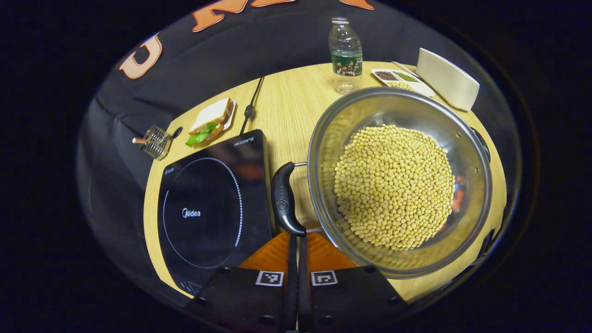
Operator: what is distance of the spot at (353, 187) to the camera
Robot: 17.8 centimetres.
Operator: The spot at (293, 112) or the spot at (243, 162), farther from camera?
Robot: The spot at (293, 112).
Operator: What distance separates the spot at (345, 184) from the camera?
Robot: 18.3 centimetres.
